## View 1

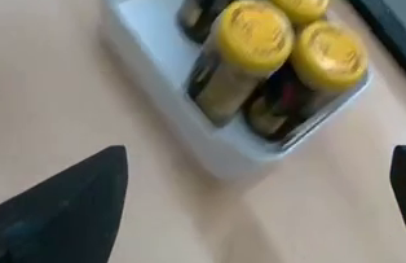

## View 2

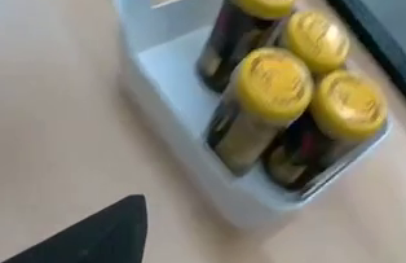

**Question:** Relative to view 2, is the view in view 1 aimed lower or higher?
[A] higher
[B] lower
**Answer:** B

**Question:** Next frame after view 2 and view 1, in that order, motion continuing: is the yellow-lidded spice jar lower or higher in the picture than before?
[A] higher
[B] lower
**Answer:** A

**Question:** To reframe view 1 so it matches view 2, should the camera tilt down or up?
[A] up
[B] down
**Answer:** A

